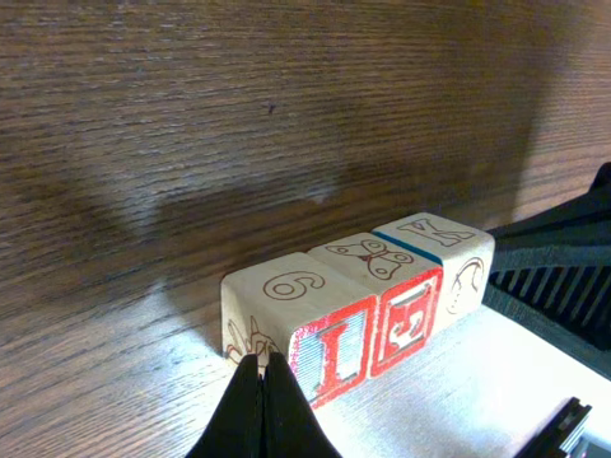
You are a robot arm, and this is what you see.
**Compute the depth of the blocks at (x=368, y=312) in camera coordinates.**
In camera coordinates, the blocks at (x=368, y=312) has a depth of 11cm.

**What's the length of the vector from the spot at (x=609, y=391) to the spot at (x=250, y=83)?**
From the spot at (x=609, y=391) to the spot at (x=250, y=83) it is 81cm.

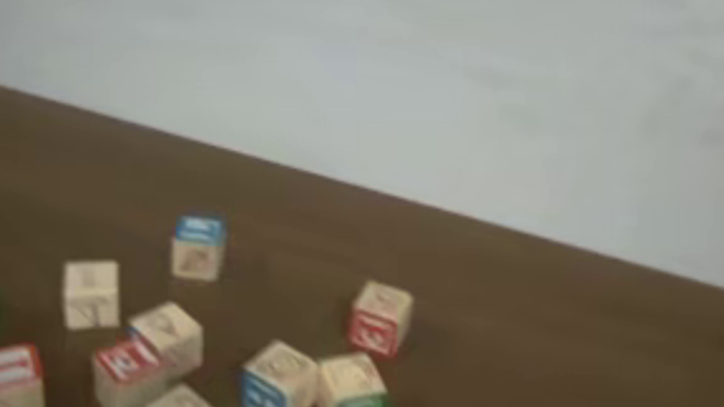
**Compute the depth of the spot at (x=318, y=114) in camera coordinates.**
In camera coordinates, the spot at (x=318, y=114) has a depth of 67cm.

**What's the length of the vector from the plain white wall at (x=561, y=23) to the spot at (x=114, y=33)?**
From the plain white wall at (x=561, y=23) to the spot at (x=114, y=33) it is 38cm.

